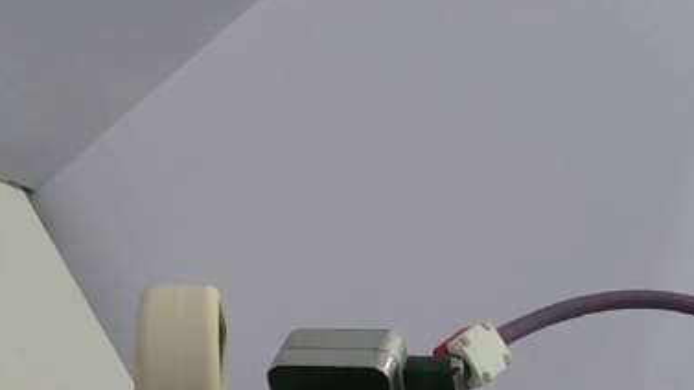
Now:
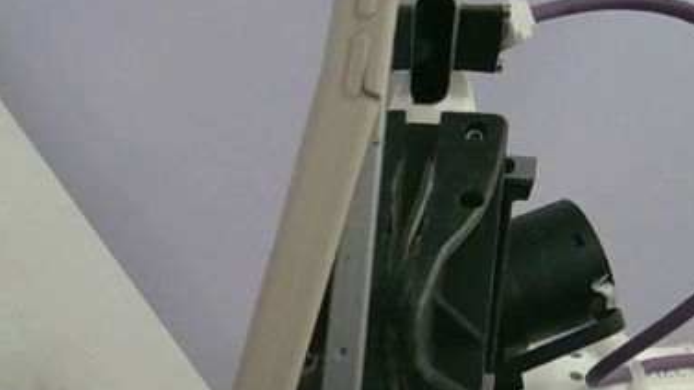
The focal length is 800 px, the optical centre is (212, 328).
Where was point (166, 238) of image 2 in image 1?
out of view
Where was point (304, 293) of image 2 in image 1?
moved
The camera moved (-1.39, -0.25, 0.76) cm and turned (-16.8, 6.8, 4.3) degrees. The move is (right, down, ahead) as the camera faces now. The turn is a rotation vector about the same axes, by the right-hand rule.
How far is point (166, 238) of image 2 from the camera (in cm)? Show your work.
Same point in image 1: out of view, so can't triangulate
Depth by eye: about 84.2 cm
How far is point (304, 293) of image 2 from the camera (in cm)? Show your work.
Same point in image 1: it moved, so can't triangulate
Depth by eye: about 14.8 cm
